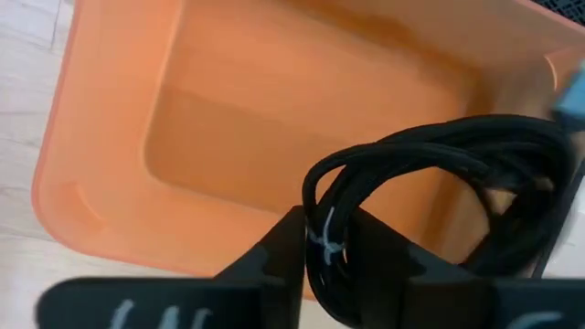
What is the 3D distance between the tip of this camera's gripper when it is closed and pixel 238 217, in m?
0.062

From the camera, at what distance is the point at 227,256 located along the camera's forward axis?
6.28 inches

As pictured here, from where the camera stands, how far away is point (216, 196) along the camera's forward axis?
0.152 m

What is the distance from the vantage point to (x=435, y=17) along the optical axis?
120 millimetres

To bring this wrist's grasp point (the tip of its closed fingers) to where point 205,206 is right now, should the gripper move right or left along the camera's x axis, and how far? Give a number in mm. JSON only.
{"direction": "left", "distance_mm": 56}

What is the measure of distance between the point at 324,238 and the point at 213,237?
82 millimetres

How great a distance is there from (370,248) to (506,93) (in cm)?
12.0

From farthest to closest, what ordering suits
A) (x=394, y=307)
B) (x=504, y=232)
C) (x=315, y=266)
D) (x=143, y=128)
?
(x=143, y=128)
(x=504, y=232)
(x=315, y=266)
(x=394, y=307)

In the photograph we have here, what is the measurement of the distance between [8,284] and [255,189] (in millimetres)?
133

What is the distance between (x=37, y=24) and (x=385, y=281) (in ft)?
0.554

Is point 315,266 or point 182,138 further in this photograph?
point 182,138

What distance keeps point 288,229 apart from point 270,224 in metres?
0.078

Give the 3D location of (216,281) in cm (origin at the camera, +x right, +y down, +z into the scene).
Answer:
(-0.9, 1.4, 3.5)

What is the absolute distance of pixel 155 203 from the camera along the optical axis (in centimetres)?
14.9

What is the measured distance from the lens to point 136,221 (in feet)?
0.491

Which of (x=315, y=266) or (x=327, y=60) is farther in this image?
(x=327, y=60)

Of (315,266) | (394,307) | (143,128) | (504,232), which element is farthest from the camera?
(143,128)

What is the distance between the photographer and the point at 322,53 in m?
0.142

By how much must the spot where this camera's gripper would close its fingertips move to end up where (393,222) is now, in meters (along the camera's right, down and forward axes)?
(0.046, 0.014, 0.058)

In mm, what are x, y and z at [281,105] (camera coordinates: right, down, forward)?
(-6, -30, 146)

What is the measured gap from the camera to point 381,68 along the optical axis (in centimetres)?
14.5

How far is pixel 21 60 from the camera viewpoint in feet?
0.422

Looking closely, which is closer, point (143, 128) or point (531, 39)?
point (531, 39)

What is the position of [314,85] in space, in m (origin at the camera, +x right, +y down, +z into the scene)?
(0.011, -0.039, 0.146)

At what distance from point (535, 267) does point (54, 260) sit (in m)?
0.217

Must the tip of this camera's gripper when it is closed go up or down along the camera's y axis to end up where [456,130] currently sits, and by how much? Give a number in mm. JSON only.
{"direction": "up", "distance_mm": 31}

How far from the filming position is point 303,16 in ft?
0.454
